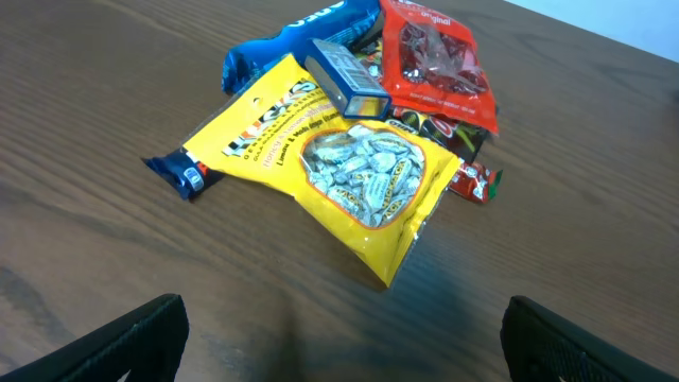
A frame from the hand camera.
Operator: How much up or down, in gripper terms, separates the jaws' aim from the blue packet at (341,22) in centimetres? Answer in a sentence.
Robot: In the gripper frame, the blue packet at (341,22)'s up/down displacement from the approach line is 7.2 centimeters up.
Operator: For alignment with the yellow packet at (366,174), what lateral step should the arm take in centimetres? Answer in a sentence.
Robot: Lining my fingers up with the yellow packet at (366,174) takes a sideways move of 1.7 centimeters right.
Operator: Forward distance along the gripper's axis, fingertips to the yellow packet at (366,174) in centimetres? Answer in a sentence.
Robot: For the fingertips to be even with the yellow packet at (366,174), the arm must advance 13.5 centimeters.
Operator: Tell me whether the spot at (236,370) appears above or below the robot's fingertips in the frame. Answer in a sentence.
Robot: In the frame, the spot at (236,370) is below the robot's fingertips.
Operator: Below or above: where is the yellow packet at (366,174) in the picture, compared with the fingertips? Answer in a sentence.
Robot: In the picture, the yellow packet at (366,174) is above the fingertips.
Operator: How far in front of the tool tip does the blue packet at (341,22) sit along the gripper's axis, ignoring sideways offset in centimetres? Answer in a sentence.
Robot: For the fingertips to be even with the blue packet at (341,22), the arm must advance 26.7 centimeters.
